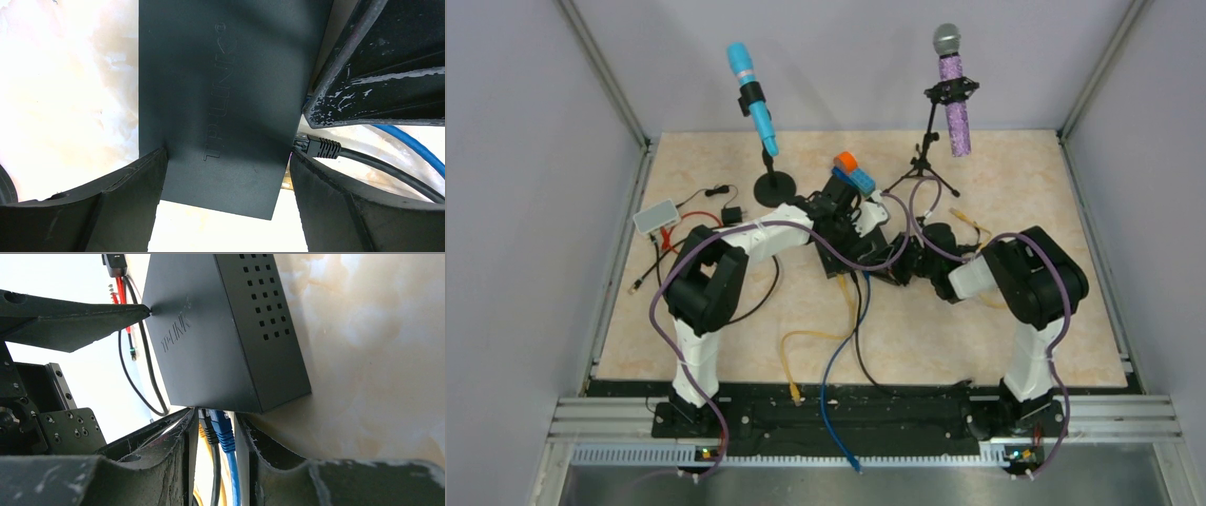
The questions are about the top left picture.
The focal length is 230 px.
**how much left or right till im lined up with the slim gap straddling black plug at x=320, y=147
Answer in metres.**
Close to 0.06 metres right.

